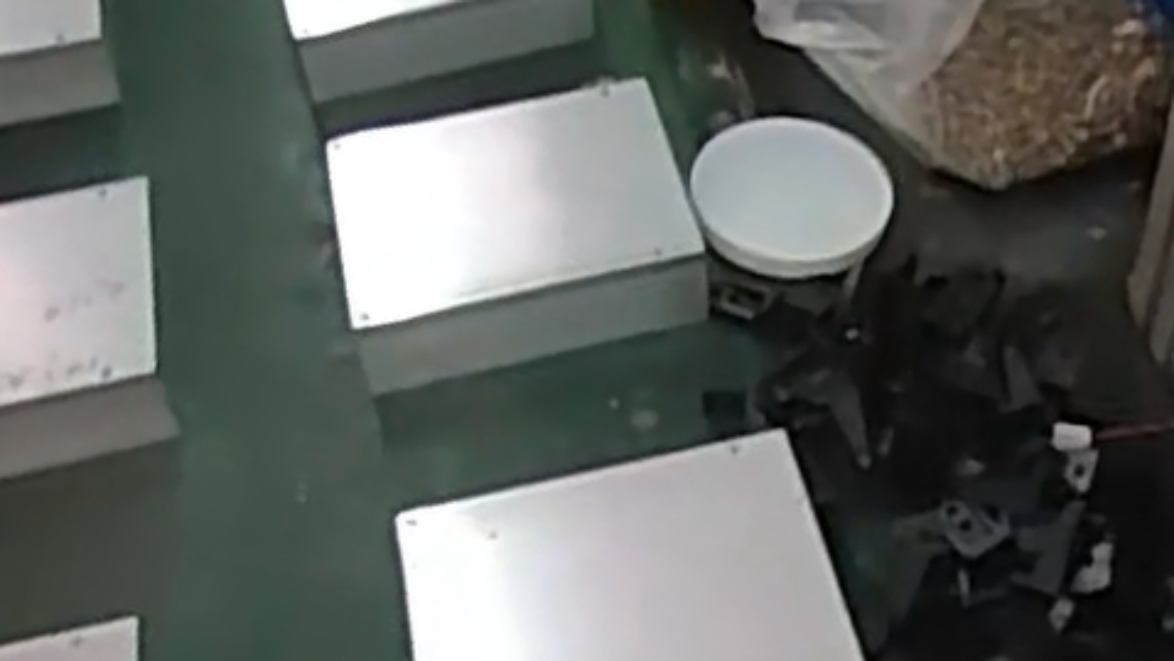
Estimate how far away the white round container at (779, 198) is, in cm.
83.7
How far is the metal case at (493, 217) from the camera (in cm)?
82.2
